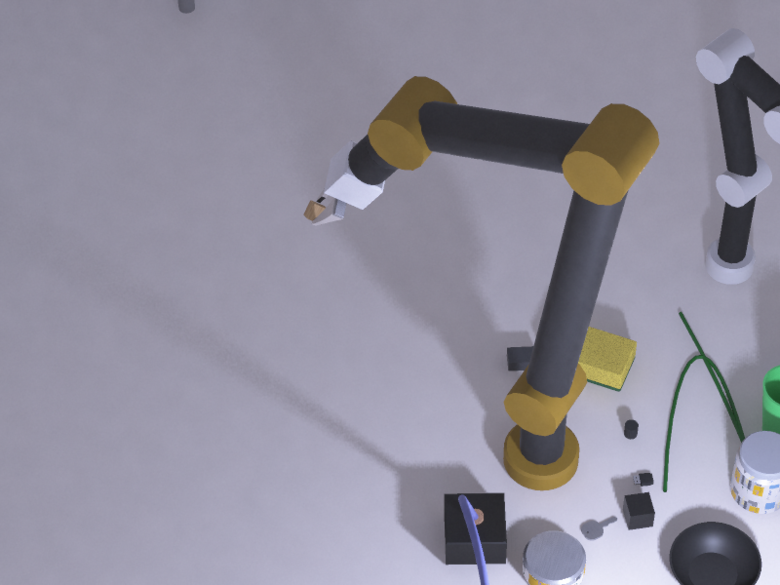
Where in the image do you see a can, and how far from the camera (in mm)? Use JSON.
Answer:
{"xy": [554, 560], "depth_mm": 2770}

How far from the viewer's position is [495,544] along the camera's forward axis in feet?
9.08

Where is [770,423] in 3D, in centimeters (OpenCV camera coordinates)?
(53.3, 18.4, 289.2)

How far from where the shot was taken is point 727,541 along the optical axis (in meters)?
2.81

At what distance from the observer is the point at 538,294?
3105 millimetres

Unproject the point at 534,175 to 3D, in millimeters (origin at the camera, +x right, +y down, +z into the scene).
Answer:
(228, -184, 3258)

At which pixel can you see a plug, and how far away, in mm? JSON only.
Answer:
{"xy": [643, 479], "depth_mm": 2883}

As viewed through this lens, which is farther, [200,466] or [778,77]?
[778,77]

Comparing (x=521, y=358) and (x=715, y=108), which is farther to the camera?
(x=715, y=108)

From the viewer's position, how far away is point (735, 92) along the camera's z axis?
286.6cm

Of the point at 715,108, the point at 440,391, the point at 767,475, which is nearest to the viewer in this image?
the point at 767,475

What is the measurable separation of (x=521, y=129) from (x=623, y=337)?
2.160ft

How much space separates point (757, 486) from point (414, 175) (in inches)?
31.11

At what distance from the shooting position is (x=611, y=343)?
2996 millimetres

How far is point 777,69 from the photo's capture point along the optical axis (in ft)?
11.15

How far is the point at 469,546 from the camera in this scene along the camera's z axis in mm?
2772

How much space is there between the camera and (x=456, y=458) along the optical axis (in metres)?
2.92

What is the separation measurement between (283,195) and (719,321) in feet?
2.32

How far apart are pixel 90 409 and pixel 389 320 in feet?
1.51
